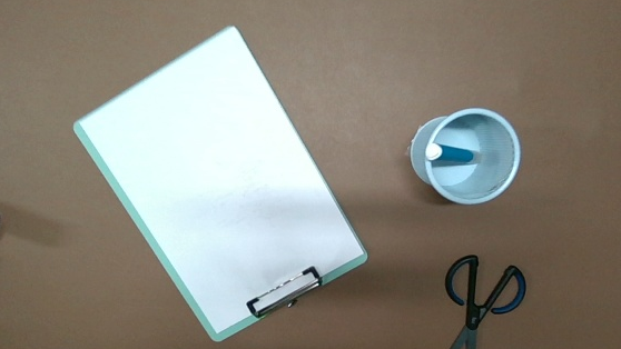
<question>The notepad seen at <200, 152> less wide than 11cm?
[1] No
[2] Yes</question>
<answer>1</answer>
<question>Quick one: depth of the notepad seen at <200, 152>?
[1] 26.5cm
[2] 49.7cm</question>
<answer>2</answer>
